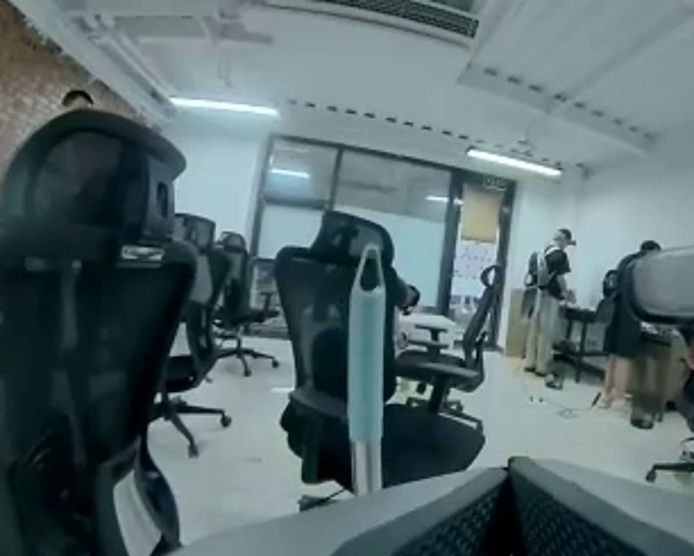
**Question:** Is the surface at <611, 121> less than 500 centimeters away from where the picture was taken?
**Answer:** yes

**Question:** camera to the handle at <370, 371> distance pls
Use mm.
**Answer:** 215 millimeters

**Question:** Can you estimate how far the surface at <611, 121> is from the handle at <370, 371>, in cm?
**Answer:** 387.6 centimeters

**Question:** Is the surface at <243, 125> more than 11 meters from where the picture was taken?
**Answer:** no

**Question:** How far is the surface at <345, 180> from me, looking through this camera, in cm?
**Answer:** 464.9 centimeters

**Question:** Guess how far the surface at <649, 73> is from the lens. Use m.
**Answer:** 1.754 meters

